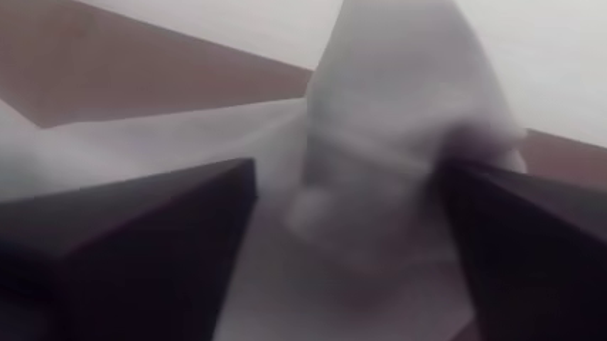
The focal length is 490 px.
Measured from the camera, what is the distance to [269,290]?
0.16m

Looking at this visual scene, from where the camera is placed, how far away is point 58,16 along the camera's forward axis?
233 mm

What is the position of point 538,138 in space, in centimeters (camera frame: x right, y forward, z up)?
(8.2, 15.9, 0.8)

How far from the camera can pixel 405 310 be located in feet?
0.48

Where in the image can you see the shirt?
(403, 74)

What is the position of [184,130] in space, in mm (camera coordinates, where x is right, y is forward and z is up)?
(-43, 173, 13)

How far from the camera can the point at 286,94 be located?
0.19 metres

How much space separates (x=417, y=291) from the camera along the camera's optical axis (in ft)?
0.48

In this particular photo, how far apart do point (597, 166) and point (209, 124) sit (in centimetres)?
13.8

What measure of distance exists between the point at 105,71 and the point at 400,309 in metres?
0.16

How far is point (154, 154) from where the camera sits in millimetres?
175

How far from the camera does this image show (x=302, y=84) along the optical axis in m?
0.19

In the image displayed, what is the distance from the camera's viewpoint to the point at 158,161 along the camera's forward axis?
0.17m
